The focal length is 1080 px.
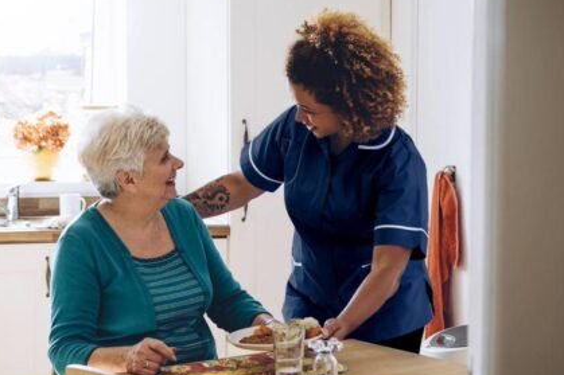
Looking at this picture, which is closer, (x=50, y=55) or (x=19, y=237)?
(x=19, y=237)

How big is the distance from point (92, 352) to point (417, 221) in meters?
0.81

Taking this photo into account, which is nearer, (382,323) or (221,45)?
(382,323)

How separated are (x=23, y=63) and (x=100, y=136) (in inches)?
91.7

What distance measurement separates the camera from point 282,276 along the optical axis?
4.12 metres

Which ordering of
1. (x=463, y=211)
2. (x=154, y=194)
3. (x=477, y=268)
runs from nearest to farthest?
1. (x=477, y=268)
2. (x=154, y=194)
3. (x=463, y=211)

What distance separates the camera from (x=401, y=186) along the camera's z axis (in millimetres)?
2494

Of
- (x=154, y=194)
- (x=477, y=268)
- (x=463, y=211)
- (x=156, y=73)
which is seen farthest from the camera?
(x=156, y=73)

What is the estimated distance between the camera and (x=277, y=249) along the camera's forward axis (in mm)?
4125

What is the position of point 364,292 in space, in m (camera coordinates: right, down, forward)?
(0.18, 0.23, 2.42)

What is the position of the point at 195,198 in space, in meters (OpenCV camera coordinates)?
(-0.23, 0.03, 2.84)

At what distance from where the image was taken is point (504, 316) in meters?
0.88

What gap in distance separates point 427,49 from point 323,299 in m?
1.72

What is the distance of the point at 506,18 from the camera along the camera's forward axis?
87cm

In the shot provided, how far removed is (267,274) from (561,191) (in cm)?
326

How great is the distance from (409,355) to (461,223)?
149 cm

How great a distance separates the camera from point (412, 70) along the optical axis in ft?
13.6

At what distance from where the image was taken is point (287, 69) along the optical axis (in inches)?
101

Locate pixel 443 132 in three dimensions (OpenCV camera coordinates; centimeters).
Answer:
(59, -20, 397)

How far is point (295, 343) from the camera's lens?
81.1 inches

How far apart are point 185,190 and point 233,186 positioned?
72.1 inches

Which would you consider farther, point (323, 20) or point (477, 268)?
point (323, 20)

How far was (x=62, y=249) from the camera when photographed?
2.29m
